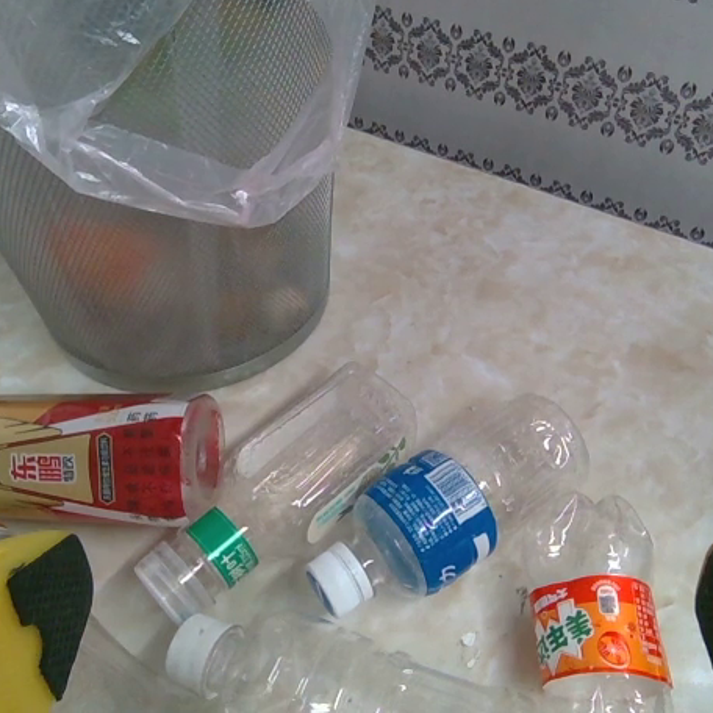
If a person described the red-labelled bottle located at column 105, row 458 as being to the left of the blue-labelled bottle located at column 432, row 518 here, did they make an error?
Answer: no
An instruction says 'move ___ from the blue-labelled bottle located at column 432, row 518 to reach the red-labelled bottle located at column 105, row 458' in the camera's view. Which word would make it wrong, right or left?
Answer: right
